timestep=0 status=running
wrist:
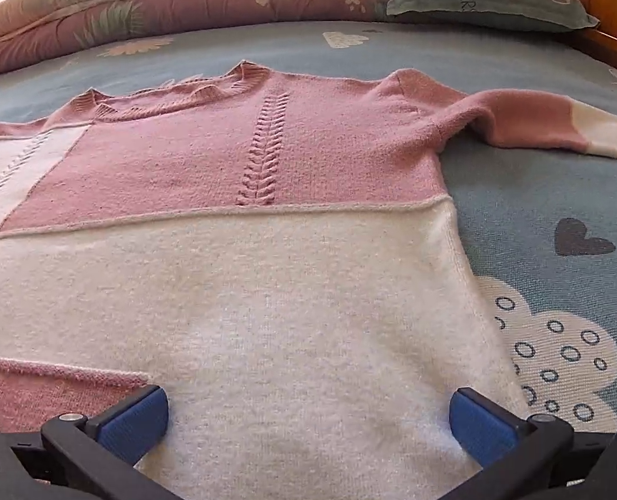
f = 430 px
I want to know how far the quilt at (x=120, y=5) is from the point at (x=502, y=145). Approximately 880 mm.
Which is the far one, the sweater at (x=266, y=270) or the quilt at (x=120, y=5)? The quilt is further away.
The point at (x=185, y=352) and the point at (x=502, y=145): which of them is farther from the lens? Probably the point at (x=502, y=145).
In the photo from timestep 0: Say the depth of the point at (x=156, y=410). 125 mm, roughly.
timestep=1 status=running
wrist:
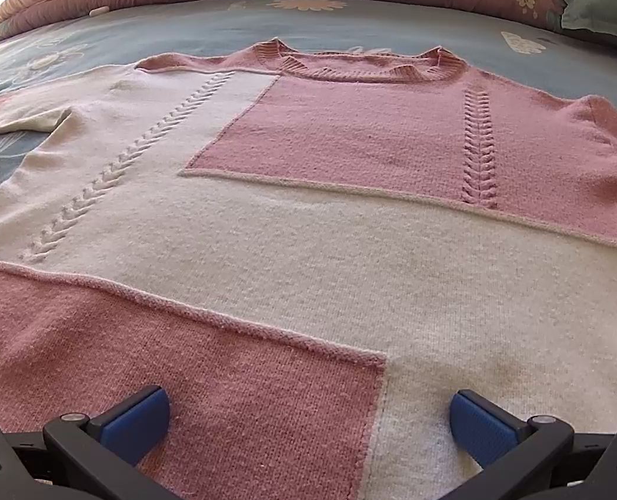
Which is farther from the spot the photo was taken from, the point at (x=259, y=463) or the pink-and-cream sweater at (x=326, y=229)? The pink-and-cream sweater at (x=326, y=229), I'd say.
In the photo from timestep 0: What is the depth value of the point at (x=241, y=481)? That's 120 mm.
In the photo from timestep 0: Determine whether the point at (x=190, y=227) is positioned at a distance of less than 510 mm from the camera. yes
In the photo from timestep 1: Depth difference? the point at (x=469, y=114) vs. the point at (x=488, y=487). Roughly 262 mm.
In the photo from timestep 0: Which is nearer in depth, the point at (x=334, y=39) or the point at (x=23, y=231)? The point at (x=23, y=231).
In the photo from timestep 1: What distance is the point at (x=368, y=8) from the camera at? Its depth is about 710 mm.
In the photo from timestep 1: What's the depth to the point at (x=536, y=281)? Roughly 185 mm from the viewpoint.
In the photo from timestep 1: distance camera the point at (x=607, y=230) 211 mm.
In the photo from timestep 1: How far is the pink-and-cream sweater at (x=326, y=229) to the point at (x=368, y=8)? roughly 666 mm
